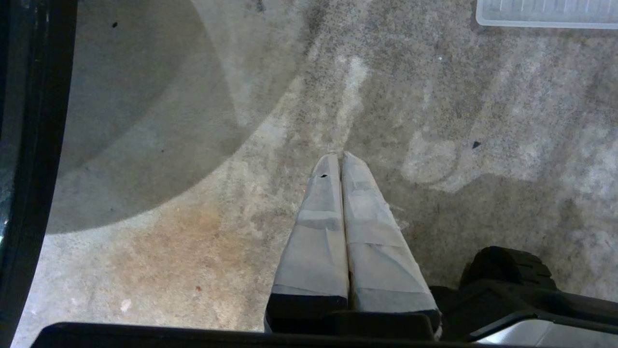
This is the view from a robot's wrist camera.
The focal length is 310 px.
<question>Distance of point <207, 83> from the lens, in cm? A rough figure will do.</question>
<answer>51 centimeters from the camera.</answer>
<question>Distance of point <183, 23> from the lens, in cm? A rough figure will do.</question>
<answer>50 centimeters from the camera.</answer>
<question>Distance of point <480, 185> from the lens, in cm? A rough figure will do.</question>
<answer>54 centimeters from the camera.</answer>
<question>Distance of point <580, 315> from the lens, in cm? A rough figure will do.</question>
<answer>34 centimeters from the camera.</answer>
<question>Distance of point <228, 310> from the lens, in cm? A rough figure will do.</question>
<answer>59 centimeters from the camera.</answer>
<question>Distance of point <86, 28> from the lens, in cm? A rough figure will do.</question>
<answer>50 centimeters from the camera.</answer>
